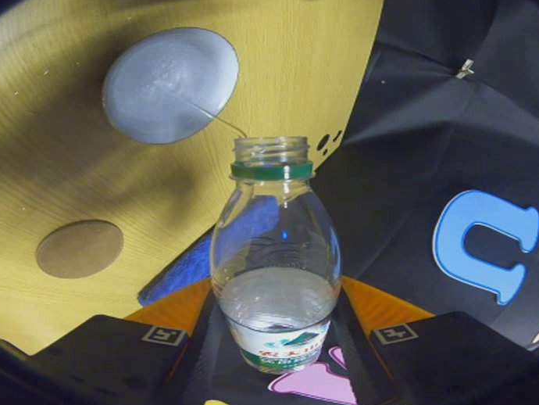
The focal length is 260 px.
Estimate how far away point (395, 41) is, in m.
0.483
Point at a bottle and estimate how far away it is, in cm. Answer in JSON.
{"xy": [273, 248], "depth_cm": 10.1}
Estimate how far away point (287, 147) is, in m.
0.098
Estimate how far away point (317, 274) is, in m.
0.104
